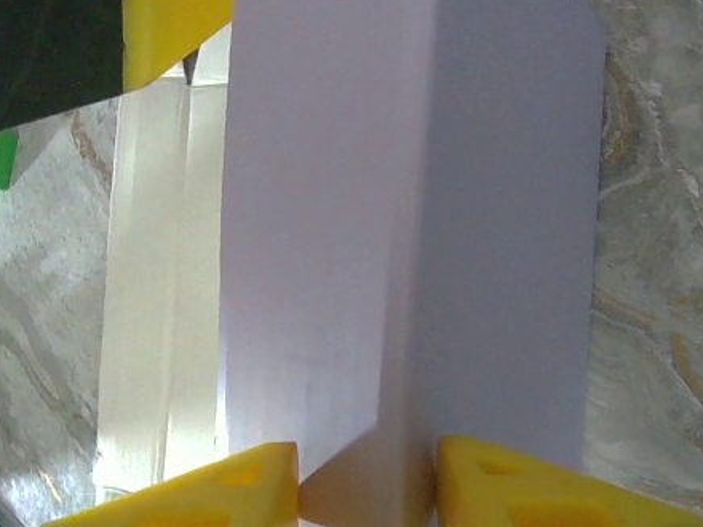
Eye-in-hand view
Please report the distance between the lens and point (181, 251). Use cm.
29.0 cm
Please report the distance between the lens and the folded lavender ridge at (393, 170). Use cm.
8.7 cm
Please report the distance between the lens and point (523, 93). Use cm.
12.5 cm
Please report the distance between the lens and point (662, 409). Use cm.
19.9 cm
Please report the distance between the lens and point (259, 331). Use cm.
9.7 cm
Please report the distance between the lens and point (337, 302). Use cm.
9.1 cm
